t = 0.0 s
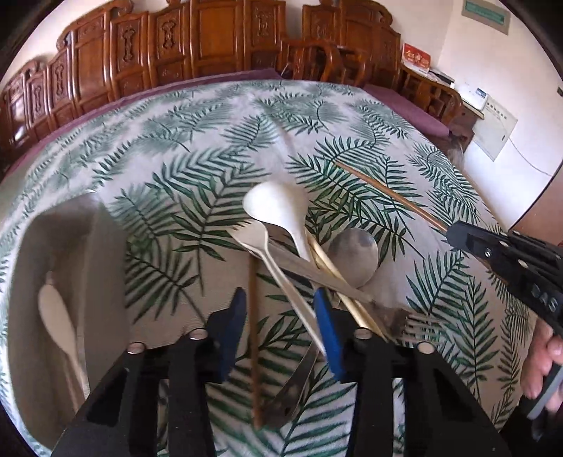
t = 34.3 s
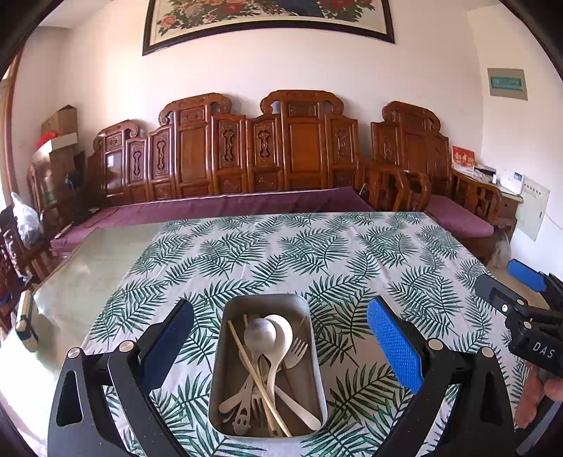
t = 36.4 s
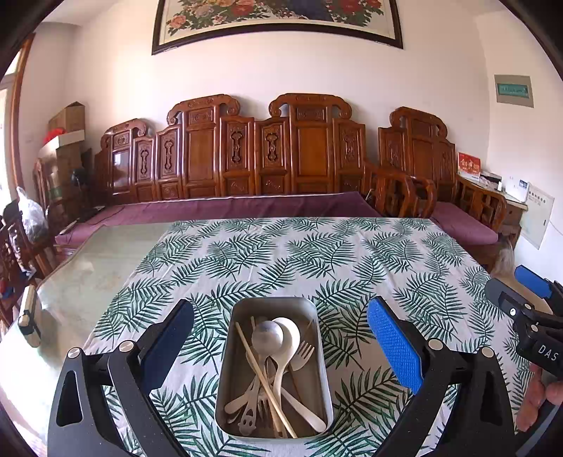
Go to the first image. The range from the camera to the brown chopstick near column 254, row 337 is 13.5 centimetres.
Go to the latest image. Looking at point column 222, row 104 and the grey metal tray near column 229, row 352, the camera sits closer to the grey metal tray near column 229, row 352.
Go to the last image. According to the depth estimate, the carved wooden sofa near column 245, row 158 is 126.3 centimetres from the camera.
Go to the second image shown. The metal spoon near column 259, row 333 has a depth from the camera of 27.5 centimetres.
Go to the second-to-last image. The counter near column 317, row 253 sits 51.0 centimetres from the camera.
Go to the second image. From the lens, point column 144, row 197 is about 130.2 centimetres away.
